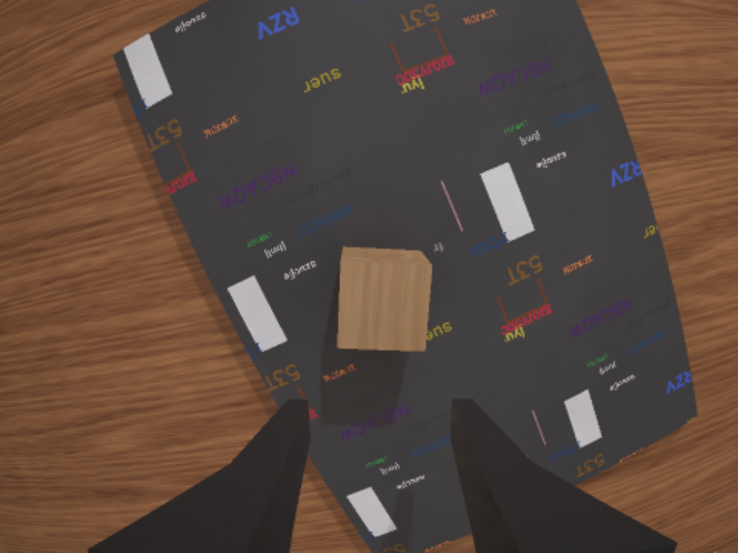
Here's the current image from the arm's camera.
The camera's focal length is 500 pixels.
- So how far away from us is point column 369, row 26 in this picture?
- Approximately 16.0 centimeters.
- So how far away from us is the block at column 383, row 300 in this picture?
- Approximately 15.2 centimeters.
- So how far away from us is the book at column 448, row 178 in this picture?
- Approximately 17.2 centimeters.
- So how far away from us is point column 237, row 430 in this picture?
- Approximately 20.2 centimeters.
